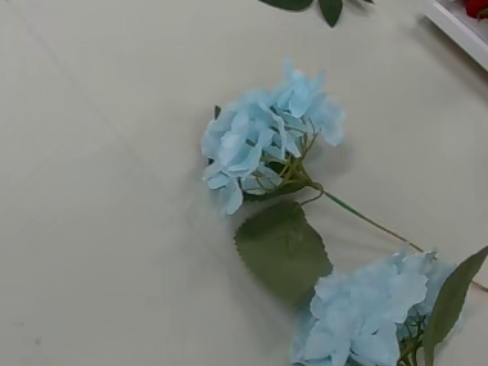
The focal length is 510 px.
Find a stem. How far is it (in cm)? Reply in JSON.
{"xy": [330, 197], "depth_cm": 48.7}
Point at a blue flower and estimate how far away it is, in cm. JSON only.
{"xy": [346, 330], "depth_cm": 35.0}
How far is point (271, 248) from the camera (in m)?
0.431
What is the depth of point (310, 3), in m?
0.640
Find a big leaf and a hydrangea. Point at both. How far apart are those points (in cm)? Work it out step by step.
Big leaf: pixel (450, 302), depth ≈ 39.1 cm
Hydrangea: pixel (249, 143), depth ≈ 40.6 cm
Offset across the image ≈ 20.1 cm
Depth offset = 40.6 − 39.1 = 1.5 cm
Total distance = √(offset across the image² + depth offset²) = √(20.1² + 1.5²) = 20.2 cm
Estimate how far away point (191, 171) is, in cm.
45.4
